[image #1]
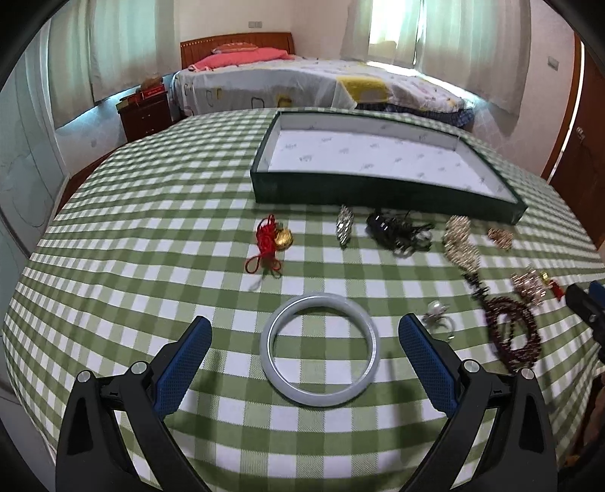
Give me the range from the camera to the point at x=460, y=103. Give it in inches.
Roughly 40.2 inches.
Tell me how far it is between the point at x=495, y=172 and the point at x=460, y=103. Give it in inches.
Roughly 54.0 inches.
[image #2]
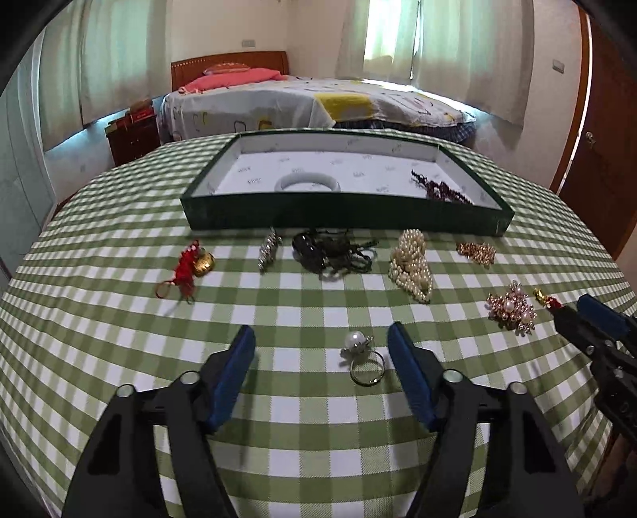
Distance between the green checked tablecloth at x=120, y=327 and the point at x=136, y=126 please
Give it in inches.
Roughly 83.7 inches.
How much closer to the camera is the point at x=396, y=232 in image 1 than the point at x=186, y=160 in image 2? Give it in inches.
6.2 inches.
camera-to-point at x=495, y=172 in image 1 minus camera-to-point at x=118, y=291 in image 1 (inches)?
Roughly 3.9 inches.
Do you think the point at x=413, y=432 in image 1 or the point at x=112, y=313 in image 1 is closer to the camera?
The point at x=413, y=432 in image 1.
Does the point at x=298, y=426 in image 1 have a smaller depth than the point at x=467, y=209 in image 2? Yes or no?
Yes.
